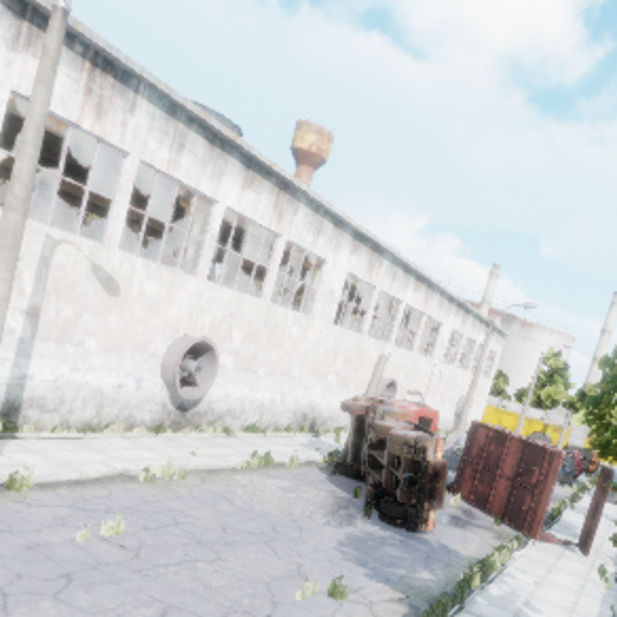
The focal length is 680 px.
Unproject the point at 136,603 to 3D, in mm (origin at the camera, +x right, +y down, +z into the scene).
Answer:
(-2577, 4479, 10027)

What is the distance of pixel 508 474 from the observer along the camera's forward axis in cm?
2334

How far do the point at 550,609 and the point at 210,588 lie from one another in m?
8.15

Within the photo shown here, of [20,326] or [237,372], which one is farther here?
[237,372]

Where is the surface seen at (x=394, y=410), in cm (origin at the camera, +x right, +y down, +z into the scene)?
(285, 344, 2180)

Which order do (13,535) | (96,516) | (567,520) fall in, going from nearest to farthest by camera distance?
(13,535)
(96,516)
(567,520)

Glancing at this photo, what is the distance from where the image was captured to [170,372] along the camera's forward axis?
23.1 metres

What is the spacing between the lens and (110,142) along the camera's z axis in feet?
65.8

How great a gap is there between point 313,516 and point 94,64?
41.5 feet

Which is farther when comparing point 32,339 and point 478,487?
point 478,487

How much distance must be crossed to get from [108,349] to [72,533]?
940cm

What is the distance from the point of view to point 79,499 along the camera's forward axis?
47.2 ft

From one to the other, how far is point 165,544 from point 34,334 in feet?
27.3

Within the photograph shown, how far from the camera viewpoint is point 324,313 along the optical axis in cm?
3193

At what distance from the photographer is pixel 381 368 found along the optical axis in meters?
26.8

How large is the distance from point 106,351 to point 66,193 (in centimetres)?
2351

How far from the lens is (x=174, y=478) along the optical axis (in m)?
18.0

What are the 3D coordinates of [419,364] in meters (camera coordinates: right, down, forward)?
(7.47, 3.91, 44.46)

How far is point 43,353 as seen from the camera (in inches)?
761

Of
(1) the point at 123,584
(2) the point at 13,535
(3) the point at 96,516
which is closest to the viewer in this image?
(1) the point at 123,584

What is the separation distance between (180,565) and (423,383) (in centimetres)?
3565

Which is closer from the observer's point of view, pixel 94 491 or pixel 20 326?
pixel 94 491

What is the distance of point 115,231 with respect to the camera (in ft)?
67.9
